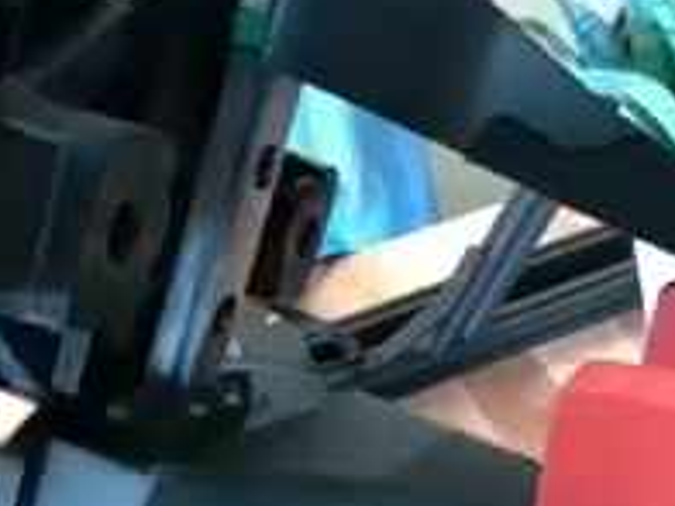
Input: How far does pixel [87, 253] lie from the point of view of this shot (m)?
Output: 0.12 meters
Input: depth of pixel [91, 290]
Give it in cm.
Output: 13 centimeters
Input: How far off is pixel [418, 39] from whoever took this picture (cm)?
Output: 12 centimeters
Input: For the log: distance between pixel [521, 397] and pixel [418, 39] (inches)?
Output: 20 inches
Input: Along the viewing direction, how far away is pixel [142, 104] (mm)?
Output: 138 millimeters
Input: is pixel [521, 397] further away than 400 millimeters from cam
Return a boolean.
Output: true
